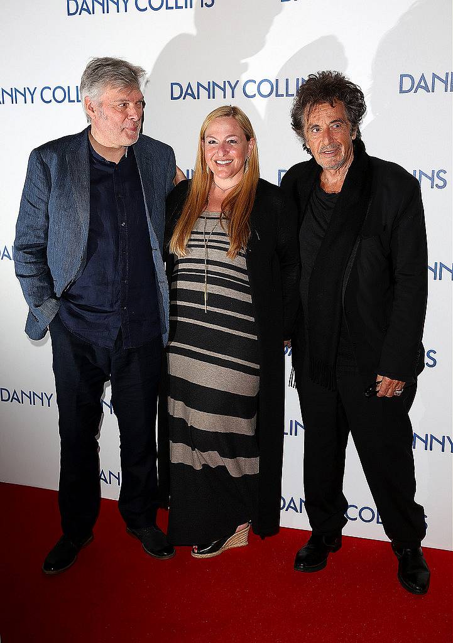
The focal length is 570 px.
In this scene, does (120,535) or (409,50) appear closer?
(409,50)

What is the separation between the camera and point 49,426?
293cm

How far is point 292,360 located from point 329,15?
53.6 inches

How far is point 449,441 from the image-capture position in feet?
8.06

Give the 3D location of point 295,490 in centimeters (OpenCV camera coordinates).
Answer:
(33, 80, 271)

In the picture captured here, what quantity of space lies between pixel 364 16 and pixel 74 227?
1364 millimetres

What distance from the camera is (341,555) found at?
247cm

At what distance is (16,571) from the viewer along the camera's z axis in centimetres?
235

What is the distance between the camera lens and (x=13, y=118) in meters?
2.64

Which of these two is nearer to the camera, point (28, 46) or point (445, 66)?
point (445, 66)

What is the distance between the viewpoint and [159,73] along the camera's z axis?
2.45 m

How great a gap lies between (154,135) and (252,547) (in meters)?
1.86

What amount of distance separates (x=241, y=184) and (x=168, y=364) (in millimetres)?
754

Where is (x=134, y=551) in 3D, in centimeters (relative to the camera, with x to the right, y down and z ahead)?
(-40, 100, 248)

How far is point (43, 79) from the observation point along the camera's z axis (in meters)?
2.57

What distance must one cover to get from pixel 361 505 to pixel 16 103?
2435 mm

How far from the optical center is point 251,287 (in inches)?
83.2

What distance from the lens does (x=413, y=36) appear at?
216 centimetres

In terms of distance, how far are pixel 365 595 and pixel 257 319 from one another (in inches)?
45.4

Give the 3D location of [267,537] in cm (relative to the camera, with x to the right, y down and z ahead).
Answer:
(19, 98, 260)
